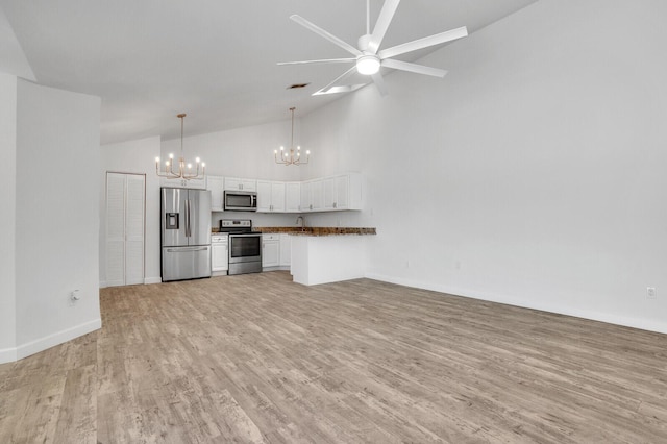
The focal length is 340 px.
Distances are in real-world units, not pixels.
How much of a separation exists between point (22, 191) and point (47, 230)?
40 cm

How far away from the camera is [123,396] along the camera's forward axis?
214 centimetres

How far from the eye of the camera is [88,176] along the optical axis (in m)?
3.44

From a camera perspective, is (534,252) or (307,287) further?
(307,287)

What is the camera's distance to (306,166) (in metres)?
8.93

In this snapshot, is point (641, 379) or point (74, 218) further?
point (74, 218)

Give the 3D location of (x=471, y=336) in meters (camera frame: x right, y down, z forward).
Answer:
(1.32, 1.09, 3.29)

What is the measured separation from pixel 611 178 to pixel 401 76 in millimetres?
3700

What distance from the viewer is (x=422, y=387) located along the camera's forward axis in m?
2.25

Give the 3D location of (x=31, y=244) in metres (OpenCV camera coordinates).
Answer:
(-2.59, 0.19, 2.94)

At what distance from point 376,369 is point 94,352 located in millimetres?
2386

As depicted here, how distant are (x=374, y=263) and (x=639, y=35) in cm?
481

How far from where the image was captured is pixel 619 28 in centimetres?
365

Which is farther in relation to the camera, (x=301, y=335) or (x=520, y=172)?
(x=520, y=172)

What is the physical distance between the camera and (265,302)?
15.6 ft

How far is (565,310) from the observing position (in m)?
4.08

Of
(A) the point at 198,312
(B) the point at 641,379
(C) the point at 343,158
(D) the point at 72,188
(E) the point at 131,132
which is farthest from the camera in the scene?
(C) the point at 343,158

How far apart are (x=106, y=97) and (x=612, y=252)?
5.71 m

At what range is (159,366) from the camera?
260 cm

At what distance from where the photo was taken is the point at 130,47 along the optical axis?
291 cm

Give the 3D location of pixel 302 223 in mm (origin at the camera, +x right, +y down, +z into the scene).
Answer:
(-809, 41, 9016)

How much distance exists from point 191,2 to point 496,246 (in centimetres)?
447

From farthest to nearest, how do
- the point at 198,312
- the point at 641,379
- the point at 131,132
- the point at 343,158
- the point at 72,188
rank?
1. the point at 343,158
2. the point at 131,132
3. the point at 198,312
4. the point at 72,188
5. the point at 641,379
